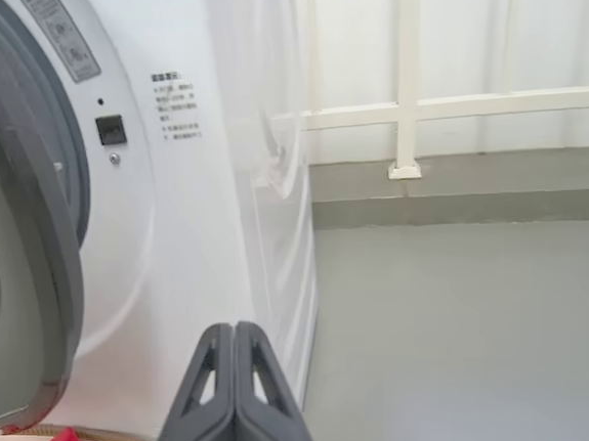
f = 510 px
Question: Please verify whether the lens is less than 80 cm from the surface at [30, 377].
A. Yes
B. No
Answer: A. Yes

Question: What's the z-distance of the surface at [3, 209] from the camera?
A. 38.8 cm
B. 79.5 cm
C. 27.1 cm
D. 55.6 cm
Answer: C. 27.1 cm

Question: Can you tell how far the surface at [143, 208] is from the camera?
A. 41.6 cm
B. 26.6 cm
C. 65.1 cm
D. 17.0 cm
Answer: A. 41.6 cm

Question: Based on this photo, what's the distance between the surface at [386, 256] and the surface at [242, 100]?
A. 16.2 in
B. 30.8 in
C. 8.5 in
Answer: B. 30.8 in

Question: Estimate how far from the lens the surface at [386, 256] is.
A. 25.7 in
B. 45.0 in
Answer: B. 45.0 in

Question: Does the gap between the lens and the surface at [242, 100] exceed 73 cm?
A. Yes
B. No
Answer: B. No

